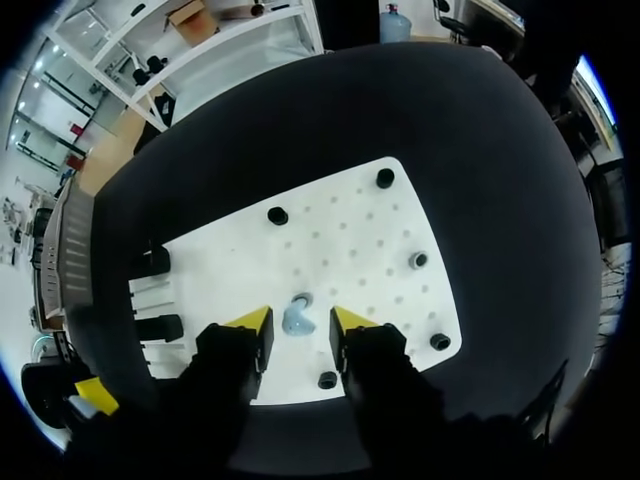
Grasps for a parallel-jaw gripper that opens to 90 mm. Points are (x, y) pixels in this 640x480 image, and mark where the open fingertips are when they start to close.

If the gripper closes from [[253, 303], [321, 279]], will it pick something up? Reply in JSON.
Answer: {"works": false, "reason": "slips"}

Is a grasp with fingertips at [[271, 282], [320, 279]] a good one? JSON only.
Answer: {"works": false, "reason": "misses"}

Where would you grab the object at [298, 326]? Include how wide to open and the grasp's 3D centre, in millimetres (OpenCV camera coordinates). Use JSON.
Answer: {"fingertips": [[273, 318], [326, 311]], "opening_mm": 37, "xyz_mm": [-6, 54, 132]}

